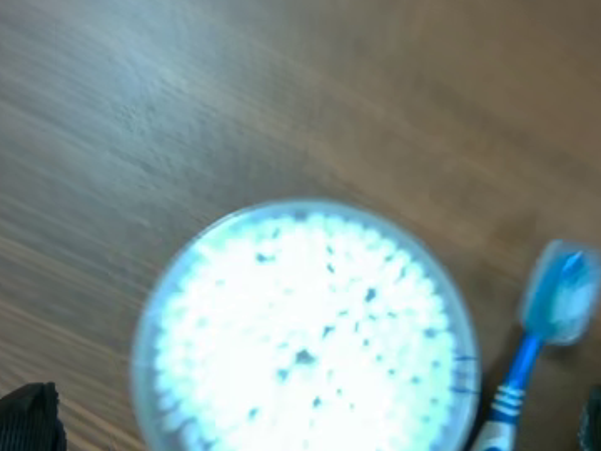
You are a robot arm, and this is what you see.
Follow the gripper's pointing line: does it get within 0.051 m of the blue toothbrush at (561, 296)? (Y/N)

N

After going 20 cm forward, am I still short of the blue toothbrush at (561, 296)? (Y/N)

N

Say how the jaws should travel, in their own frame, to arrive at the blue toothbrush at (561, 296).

0.085 m to the right, 0.036 m down, 0.089 m forward

